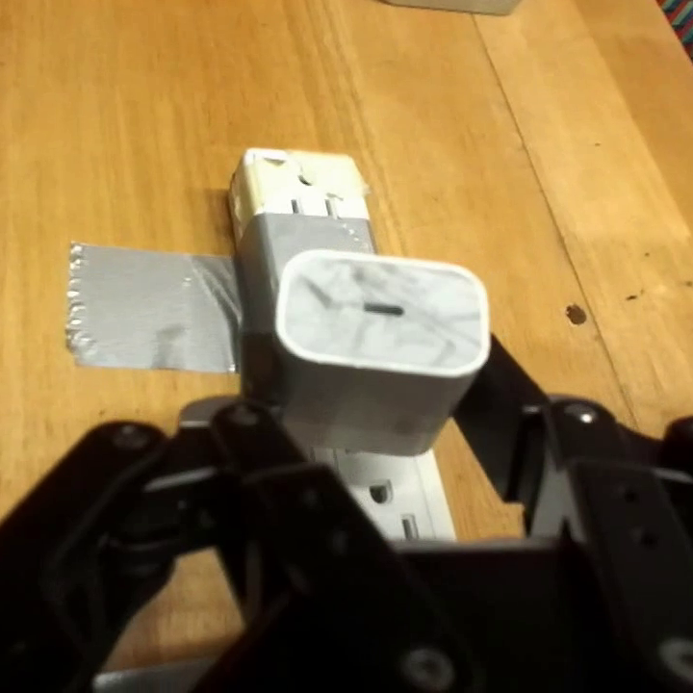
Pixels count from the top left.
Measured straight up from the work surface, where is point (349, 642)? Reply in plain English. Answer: Its height is 0.138 meters.
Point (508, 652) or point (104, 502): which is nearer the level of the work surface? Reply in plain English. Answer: Point (104, 502) is lower.
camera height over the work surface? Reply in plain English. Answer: The camera is at 0.208 meters.
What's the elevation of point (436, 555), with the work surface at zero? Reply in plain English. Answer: Its height is 0.124 meters.
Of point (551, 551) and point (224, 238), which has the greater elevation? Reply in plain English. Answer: It's point (551, 551).
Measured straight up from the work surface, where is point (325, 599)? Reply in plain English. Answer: It's 0.134 meters up.
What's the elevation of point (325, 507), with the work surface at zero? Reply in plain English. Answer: It's 0.124 meters up.
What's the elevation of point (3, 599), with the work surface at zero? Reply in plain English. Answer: Its height is 0.118 meters.
